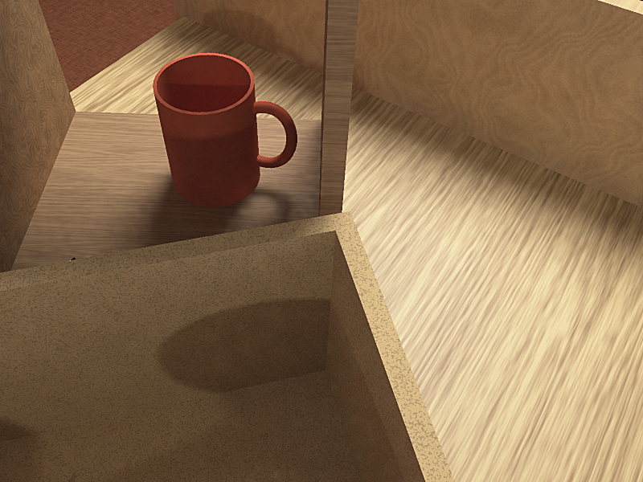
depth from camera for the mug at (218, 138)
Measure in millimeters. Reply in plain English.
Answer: Approximately 521 millimeters.
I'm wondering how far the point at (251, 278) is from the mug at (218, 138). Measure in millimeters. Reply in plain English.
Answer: 183 millimeters
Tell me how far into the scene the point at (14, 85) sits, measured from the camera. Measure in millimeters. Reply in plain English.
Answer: That's 526 millimeters.
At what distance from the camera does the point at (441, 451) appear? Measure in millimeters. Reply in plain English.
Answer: Depth: 283 millimeters.
